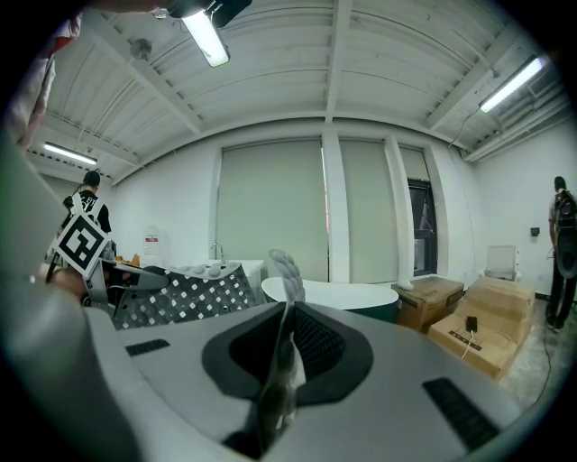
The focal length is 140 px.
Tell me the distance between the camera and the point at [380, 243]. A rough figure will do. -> 1.7 m
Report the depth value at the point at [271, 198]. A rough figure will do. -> 1.9 m
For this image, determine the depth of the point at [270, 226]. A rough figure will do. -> 1.9 m
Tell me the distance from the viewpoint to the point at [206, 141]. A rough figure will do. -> 1.9 m
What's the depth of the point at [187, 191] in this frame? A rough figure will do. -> 1.9 m
